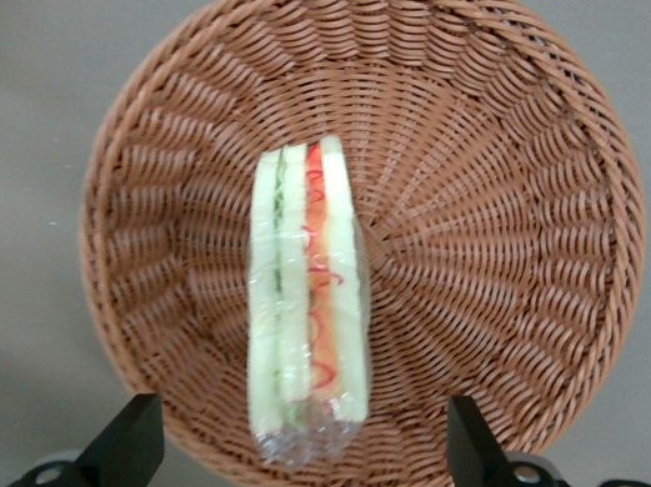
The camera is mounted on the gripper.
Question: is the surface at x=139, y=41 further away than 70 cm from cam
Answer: nope

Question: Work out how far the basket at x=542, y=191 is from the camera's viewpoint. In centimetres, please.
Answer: ~27.4 cm

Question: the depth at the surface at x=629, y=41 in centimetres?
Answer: ~27.3 cm

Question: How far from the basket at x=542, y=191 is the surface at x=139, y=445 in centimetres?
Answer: ~24.1 cm

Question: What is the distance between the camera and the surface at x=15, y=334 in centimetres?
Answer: ~33.2 cm

